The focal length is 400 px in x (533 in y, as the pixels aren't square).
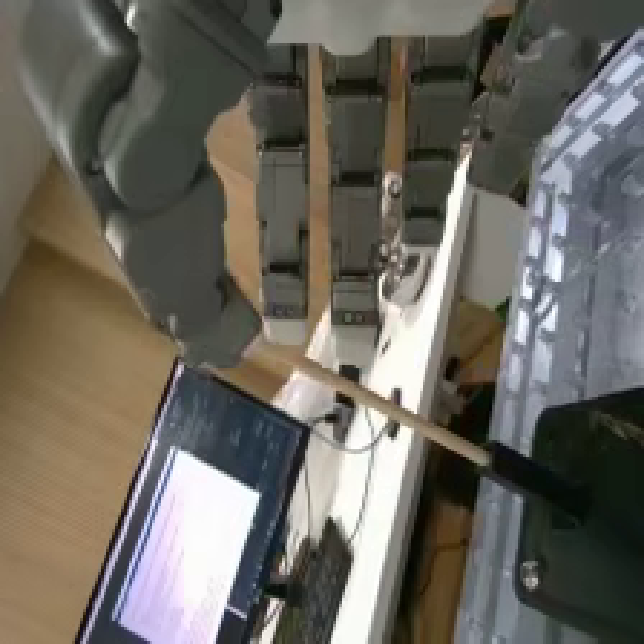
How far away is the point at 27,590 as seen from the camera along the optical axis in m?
2.129

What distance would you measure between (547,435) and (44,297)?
287.6cm

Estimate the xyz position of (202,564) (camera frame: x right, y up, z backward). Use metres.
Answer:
(-0.252, -0.376, -0.800)

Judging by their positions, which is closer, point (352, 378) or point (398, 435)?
point (398, 435)

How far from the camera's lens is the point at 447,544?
146.9 cm

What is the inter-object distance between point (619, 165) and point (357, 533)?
1.699ft

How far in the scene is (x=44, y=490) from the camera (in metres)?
2.229

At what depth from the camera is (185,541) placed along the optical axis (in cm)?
80.8

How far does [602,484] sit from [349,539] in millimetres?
538

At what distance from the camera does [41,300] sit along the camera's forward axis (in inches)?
94.26

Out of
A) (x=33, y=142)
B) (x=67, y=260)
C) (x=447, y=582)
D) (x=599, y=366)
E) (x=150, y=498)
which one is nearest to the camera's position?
(x=599, y=366)

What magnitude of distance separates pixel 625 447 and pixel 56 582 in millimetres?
2783

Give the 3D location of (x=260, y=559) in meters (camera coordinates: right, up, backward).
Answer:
(-0.135, -0.367, -0.801)

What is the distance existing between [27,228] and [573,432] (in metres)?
2.909

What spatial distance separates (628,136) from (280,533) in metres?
0.766

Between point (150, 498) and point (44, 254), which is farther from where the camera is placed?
point (44, 254)

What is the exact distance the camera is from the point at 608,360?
18.5 centimetres

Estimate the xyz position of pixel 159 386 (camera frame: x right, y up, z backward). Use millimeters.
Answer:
(-1044, -312, -2461)

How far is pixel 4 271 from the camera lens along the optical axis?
2.320m

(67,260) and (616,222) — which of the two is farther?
(67,260)

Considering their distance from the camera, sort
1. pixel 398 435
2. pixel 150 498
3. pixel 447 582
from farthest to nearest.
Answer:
pixel 447 582 > pixel 150 498 > pixel 398 435

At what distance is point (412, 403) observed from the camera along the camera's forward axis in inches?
22.52

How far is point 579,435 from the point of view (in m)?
0.174
